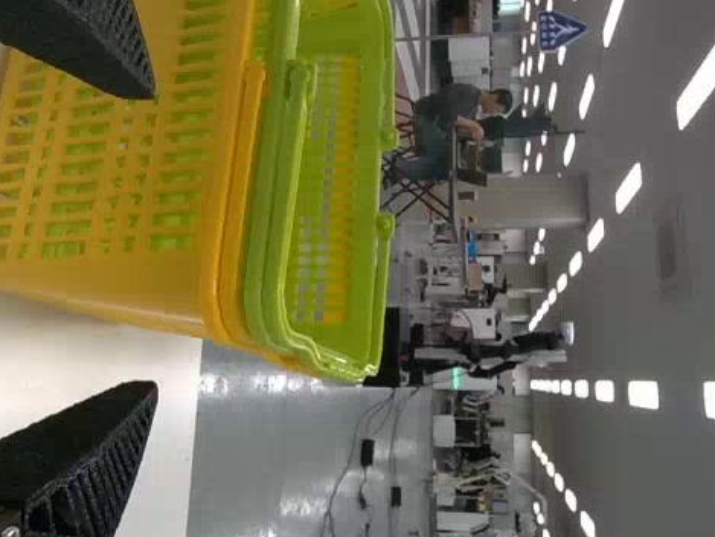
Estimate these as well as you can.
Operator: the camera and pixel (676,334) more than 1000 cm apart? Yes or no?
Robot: no
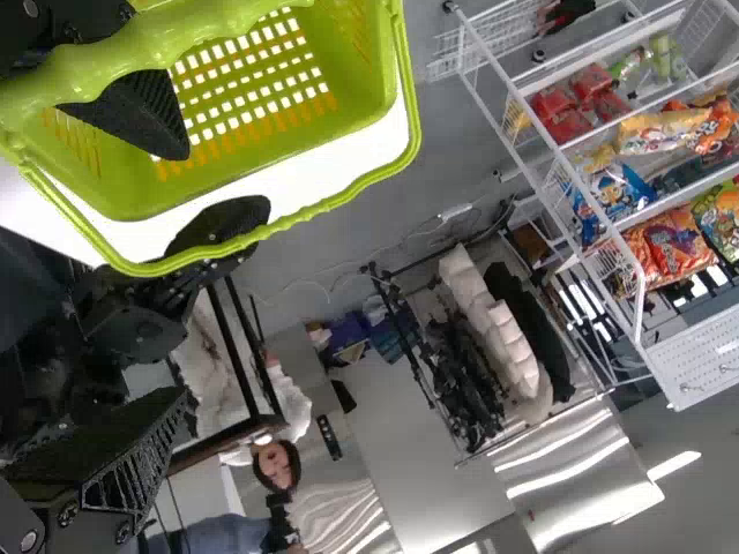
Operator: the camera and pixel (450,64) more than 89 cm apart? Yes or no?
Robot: yes
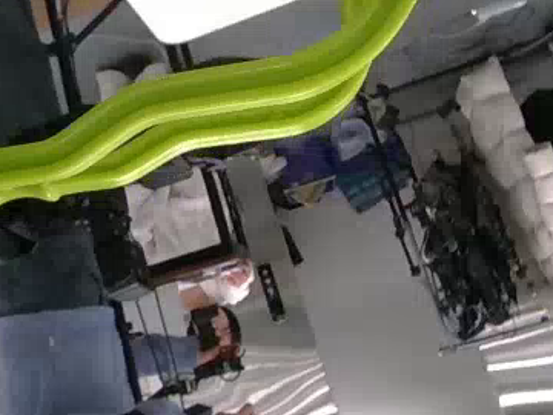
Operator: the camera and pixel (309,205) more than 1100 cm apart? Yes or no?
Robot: no
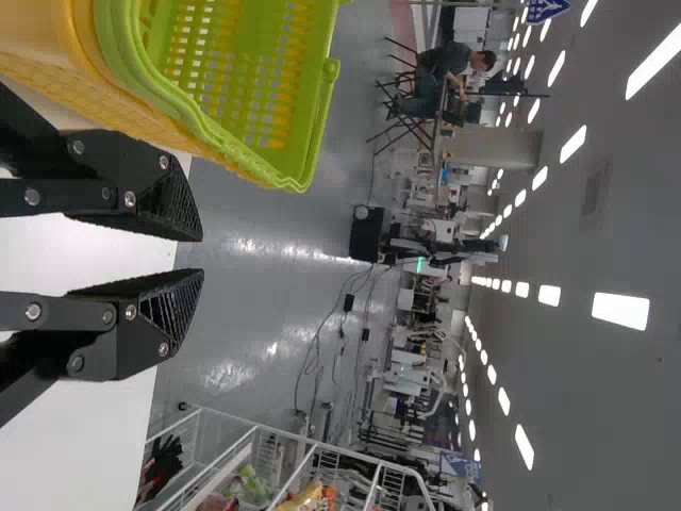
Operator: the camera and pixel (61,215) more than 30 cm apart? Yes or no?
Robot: yes
